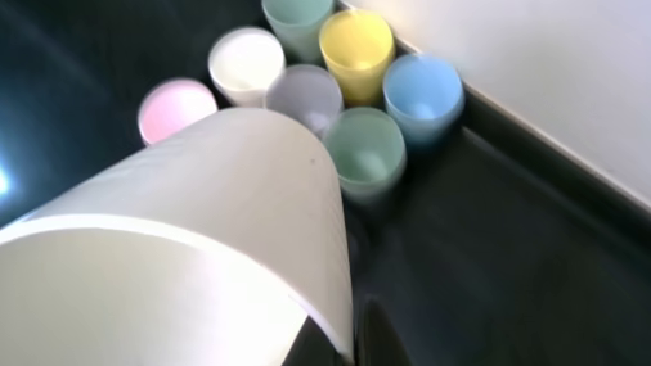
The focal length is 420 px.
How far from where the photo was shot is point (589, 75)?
0.34 metres

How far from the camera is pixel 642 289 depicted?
15.46 inches

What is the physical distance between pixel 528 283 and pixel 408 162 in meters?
0.17

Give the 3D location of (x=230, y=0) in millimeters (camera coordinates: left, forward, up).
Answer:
(114, 506, 221)

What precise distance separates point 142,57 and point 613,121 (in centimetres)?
50.4

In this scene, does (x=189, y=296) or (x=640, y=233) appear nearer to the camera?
(x=189, y=296)

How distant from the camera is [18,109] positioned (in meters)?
0.50

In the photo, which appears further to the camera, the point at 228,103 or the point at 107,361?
the point at 228,103

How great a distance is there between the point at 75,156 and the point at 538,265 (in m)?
0.51

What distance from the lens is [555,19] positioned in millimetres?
328

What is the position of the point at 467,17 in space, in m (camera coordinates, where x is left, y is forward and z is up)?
(-0.136, 0.387, 0.158)

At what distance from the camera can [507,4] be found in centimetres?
34.9

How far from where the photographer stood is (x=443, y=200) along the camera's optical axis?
42.9 centimetres

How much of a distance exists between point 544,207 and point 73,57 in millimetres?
558

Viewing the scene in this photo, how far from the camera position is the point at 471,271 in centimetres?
41.2

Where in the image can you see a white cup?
(196,253)

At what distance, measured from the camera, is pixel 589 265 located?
1.320ft
